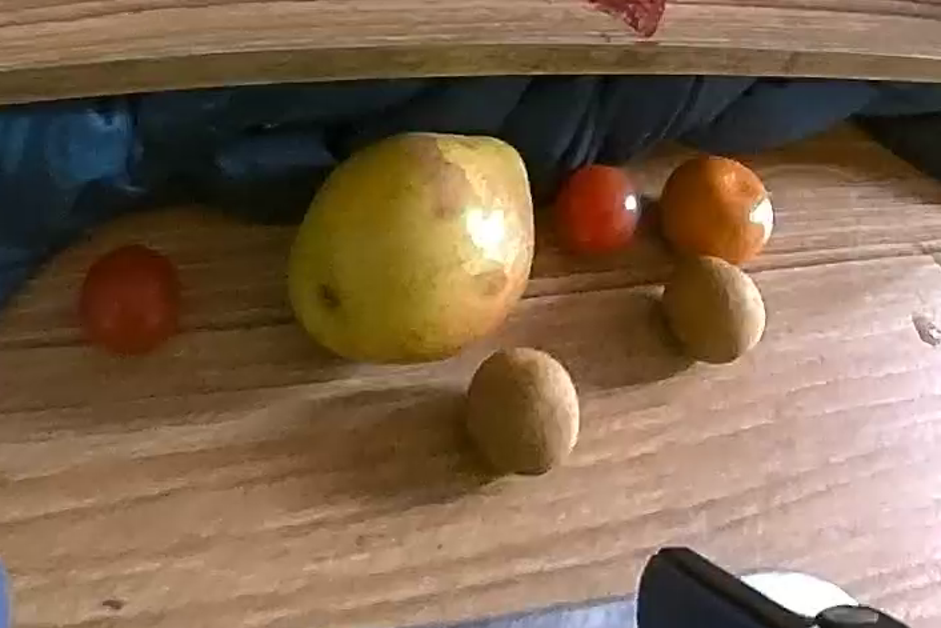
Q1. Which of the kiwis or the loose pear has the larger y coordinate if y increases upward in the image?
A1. the loose pear

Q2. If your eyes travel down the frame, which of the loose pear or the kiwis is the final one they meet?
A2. the kiwis

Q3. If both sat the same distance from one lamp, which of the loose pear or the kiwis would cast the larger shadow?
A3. the loose pear

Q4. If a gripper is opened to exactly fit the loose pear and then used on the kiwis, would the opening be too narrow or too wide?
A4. too wide

